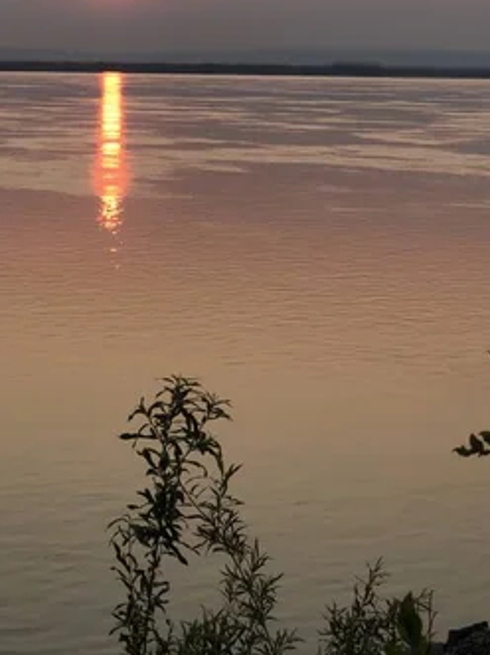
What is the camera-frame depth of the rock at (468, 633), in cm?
883.6
